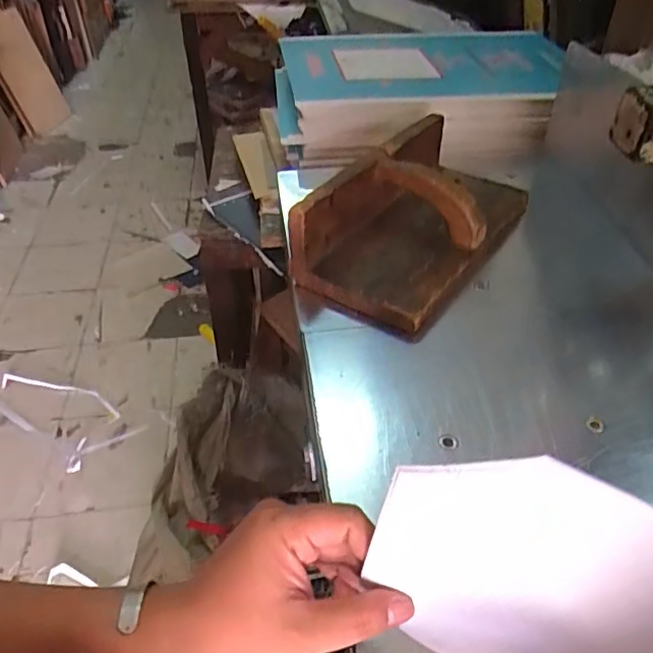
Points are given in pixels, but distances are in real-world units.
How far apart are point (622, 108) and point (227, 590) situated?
576mm

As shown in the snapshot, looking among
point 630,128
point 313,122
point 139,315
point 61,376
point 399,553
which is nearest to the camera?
point 399,553

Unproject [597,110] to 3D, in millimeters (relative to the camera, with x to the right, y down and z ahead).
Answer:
(350, -279, 735)

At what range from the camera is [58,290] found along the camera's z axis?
1.884m

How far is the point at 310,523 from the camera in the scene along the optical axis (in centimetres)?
31.5

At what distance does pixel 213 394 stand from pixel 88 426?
2.157 ft

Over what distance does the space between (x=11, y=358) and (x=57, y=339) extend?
0.138 m

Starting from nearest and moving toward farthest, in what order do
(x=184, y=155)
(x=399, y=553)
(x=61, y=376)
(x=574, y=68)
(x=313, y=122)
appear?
(x=399, y=553) < (x=574, y=68) < (x=313, y=122) < (x=61, y=376) < (x=184, y=155)

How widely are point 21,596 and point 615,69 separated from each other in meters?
0.778

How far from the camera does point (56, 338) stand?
1738 mm

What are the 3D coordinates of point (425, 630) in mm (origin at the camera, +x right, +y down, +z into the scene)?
(58, 177, 332)

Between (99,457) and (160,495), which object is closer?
(160,495)

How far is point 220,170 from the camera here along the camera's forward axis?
3.554ft

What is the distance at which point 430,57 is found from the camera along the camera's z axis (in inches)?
39.16

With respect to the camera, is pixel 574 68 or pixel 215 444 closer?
pixel 574 68

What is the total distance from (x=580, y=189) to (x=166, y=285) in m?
1.416

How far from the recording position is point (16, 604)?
331 mm

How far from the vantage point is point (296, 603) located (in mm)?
306

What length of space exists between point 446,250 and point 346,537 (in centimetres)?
39.1

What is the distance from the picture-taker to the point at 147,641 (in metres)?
0.312

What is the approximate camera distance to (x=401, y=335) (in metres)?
0.593

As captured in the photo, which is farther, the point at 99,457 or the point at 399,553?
the point at 99,457

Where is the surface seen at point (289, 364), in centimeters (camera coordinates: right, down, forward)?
(-7.3, 7.5, 111.5)
